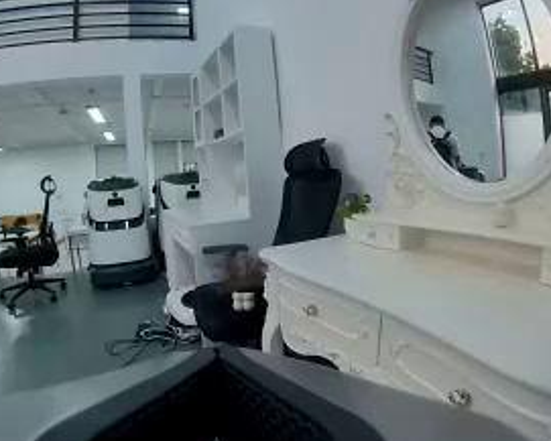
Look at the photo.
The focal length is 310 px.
Which object has the greater depth, pixel <318, 94> or pixel <413, 41>?

Pixel <318, 94> is further away.

What's the depth to pixel <381, 78>?

1.058 m from the camera.

Estimate depth: pixel <350, 220>.

Somewhere near 1.064 m.

